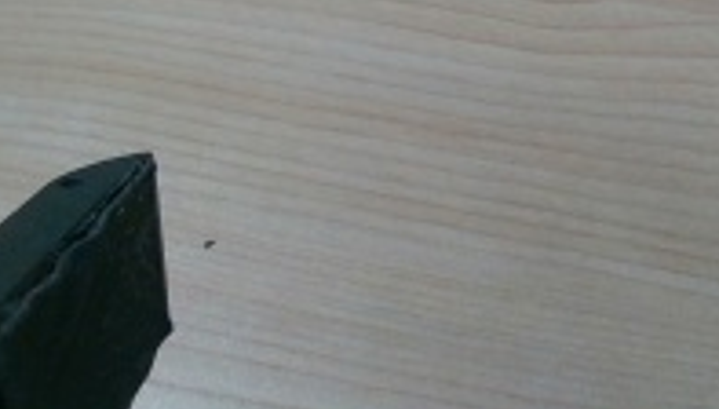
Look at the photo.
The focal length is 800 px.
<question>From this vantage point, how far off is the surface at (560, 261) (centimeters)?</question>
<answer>15.7 centimeters.</answer>
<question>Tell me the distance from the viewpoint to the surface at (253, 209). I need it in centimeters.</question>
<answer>17.4 centimeters.</answer>
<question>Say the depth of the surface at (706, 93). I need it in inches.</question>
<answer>6.9 inches.</answer>
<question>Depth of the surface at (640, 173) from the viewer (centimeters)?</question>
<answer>16.6 centimeters.</answer>
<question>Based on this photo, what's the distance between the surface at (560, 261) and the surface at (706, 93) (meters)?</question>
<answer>0.057 meters.</answer>
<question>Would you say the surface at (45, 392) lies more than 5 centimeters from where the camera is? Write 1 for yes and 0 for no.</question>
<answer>1</answer>
